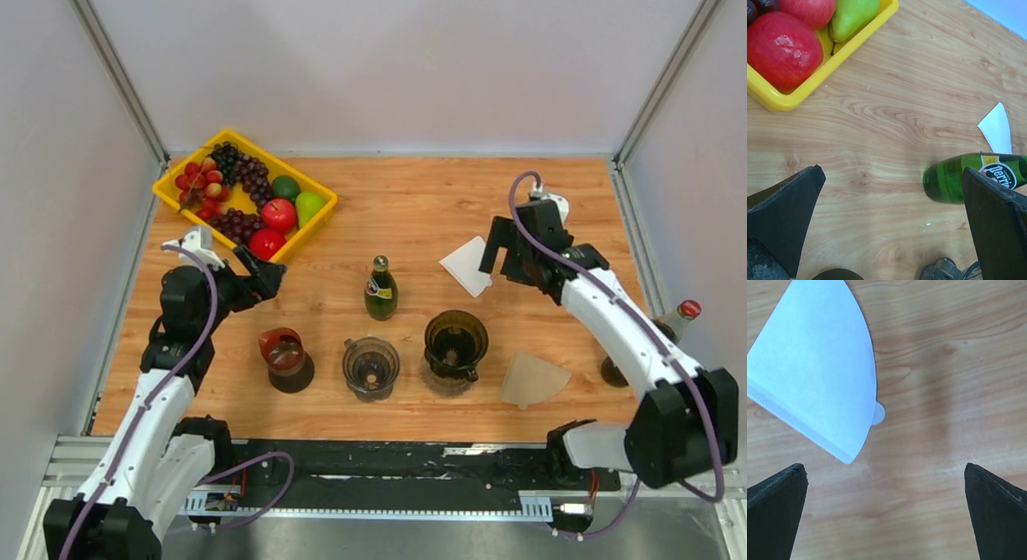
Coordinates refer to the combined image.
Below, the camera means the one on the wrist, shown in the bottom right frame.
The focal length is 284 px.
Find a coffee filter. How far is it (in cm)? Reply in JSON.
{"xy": [813, 365], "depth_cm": 21.6}
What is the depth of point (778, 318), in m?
0.209
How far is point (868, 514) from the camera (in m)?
0.247
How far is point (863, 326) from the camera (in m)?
0.207
